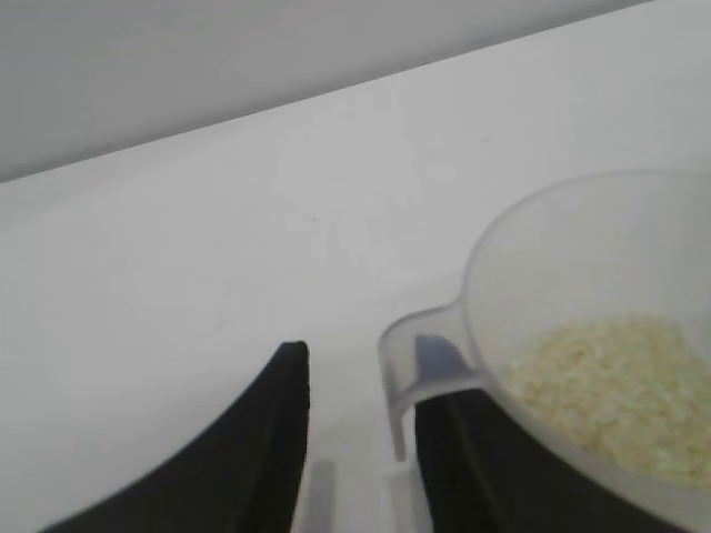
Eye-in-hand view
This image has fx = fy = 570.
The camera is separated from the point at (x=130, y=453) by 19.0 centimetres.
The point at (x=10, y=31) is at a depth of 29.7 centimetres.
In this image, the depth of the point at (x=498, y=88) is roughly 30.9 centimetres.
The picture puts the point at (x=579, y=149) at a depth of 25.8 centimetres.
